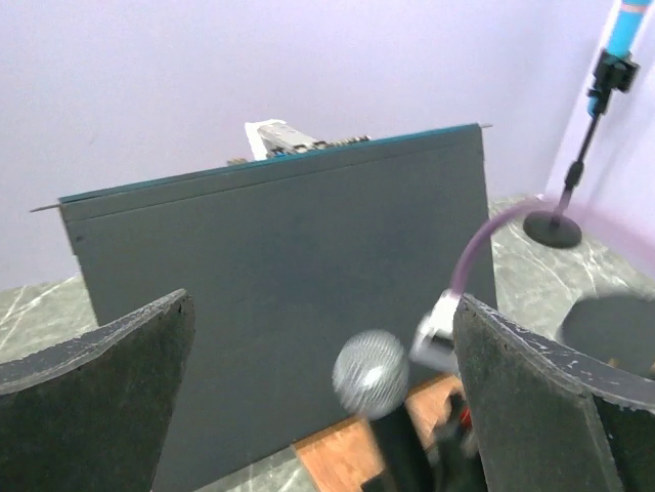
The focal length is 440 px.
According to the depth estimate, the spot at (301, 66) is 26 in from the camera.
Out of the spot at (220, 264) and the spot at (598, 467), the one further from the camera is the spot at (220, 264).
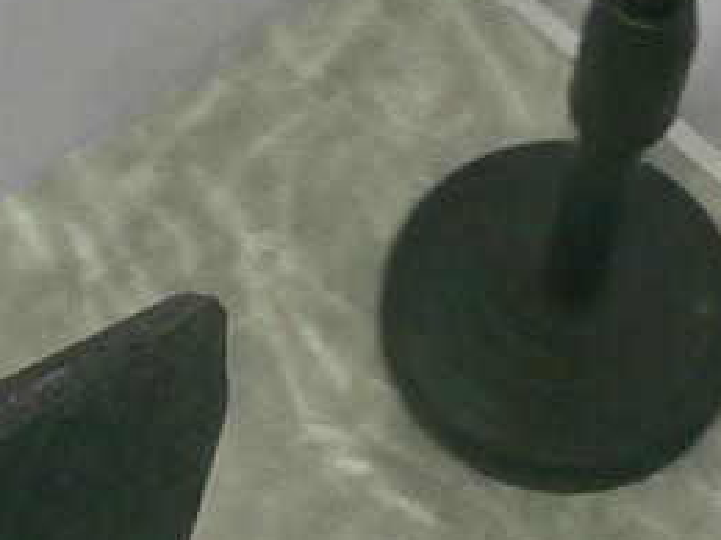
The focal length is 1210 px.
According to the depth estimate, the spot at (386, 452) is 14 in from the camera.
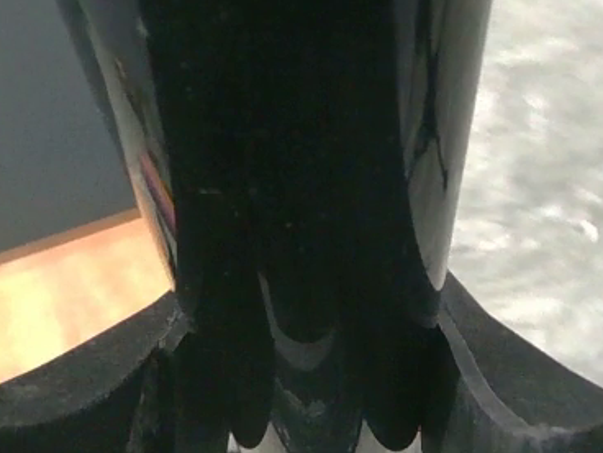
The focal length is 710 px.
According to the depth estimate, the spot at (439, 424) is 4 in from the camera.
